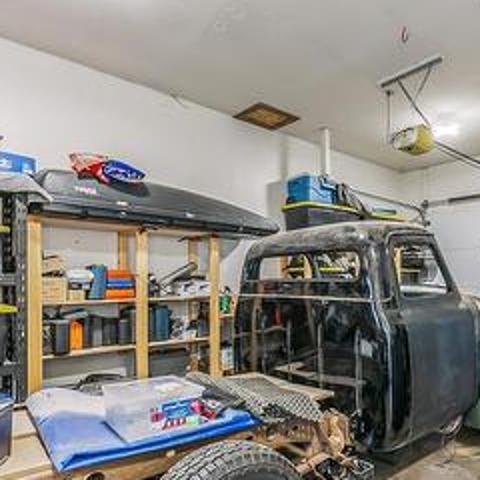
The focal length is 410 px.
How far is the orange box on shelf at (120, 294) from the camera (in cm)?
379.4
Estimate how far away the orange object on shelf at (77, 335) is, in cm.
352.9
